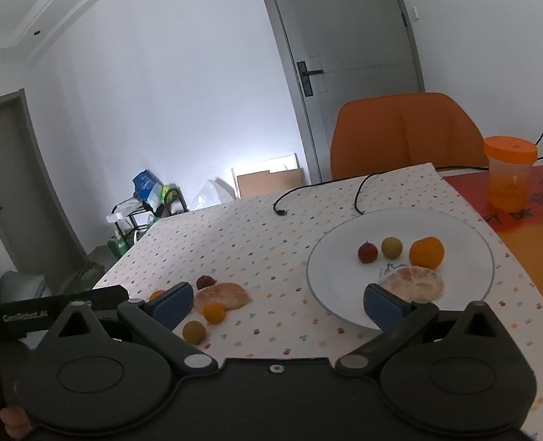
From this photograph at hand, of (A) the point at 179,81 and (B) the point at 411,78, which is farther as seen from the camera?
(A) the point at 179,81

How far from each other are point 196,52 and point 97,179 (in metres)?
1.48

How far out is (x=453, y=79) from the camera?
3.220 feet

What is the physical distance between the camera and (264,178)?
5.917ft

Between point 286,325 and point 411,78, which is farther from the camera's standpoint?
point 411,78

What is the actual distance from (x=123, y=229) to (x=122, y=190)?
35.4 centimetres

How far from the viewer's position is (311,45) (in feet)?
4.57

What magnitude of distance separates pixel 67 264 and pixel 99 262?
0.40 m

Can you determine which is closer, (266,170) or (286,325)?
(286,325)

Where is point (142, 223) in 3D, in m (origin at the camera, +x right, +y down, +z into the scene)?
(-1.090, 0.025, 2.070)

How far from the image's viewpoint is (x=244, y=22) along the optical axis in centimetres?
138.0

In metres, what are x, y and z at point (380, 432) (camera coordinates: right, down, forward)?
(0.019, 0.039, 0.034)

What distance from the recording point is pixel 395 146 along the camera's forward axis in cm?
69.0

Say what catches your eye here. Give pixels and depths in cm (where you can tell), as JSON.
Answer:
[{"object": "translucent orange-lidded cup", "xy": [509, 171]}, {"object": "round orange tangerine", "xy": [427, 253], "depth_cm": 25.1}, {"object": "round white plate", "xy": [458, 235], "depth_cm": 26.2}, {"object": "small red fruit", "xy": [368, 252], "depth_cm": 30.7}, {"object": "small green fruit", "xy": [392, 247], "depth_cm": 29.7}]

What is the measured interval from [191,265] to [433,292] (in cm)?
36.0

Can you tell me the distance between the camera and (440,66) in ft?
3.53

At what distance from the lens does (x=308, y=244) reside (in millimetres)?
391

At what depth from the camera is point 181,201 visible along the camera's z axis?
2.04 metres
